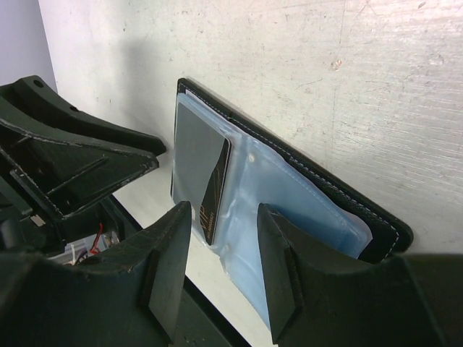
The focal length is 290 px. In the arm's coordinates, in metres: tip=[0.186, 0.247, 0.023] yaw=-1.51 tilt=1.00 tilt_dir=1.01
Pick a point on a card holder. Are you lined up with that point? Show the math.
Card holder: at (264, 173)
Where the gripper would land if lowered straight down: (245, 200)
Offset right in the image ≈ 0.013 m
Offset up in the image ≈ 0.019 m
Image right, in the arm's axes = (cos(yaw), sin(yaw)) = (cos(-1.51), sin(-1.51)) = (0.061, -0.998)
Image up, in the arm's axes = (-sin(yaw), cos(yaw)) = (0.998, 0.061)
Move = offset right × image right + offset up × image up = 0.013 × (0.061, -0.998) + 0.019 × (0.998, 0.061) = (0.020, -0.012) m
Goal = tip + move = (0.186, 0.247) + (0.020, -0.012) = (0.206, 0.235) m
Distance to move = √(0.020² + (-0.012)²) = 0.023 m
Lined up (within 0.02 m)? 0.023 ≥ 0.02, so no
